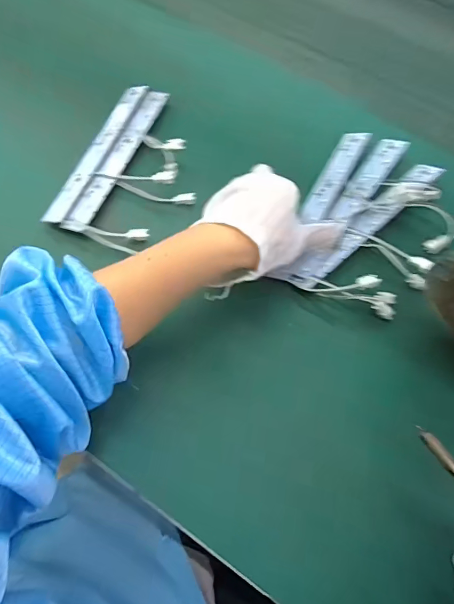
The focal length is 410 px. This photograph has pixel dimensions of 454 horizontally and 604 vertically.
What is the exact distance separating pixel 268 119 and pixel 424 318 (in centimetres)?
42.3

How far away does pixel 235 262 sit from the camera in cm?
30.2

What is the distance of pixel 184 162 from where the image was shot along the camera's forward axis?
67.3 cm

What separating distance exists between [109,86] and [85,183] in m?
0.281

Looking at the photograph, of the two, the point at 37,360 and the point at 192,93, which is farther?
the point at 192,93

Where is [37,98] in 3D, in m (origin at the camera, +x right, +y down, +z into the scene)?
(-0.260, -0.275, 0.536)

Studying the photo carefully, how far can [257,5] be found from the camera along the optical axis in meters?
0.618

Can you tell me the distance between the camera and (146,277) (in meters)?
0.285

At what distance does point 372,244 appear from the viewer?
39.3 cm

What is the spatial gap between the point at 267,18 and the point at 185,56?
0.129m

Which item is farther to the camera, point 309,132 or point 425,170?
point 309,132

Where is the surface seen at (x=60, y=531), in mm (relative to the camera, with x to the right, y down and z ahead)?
(-186, 254, 428)

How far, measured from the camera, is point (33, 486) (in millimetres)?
224

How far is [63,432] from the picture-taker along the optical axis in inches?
9.92

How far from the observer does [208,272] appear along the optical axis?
0.303 meters

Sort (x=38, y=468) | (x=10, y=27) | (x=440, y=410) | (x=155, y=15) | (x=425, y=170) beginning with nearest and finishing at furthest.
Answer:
(x=38, y=468) < (x=440, y=410) < (x=425, y=170) < (x=10, y=27) < (x=155, y=15)

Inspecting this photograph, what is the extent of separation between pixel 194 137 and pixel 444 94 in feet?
1.131

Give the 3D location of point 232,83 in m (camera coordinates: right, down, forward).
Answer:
(0.003, -0.337, 0.644)

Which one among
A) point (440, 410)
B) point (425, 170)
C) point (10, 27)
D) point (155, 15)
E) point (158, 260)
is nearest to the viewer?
point (158, 260)

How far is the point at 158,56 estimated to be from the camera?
61.2 centimetres

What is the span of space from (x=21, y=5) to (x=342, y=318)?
557mm

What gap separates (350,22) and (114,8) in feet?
1.086

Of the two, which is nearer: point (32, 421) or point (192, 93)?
point (32, 421)
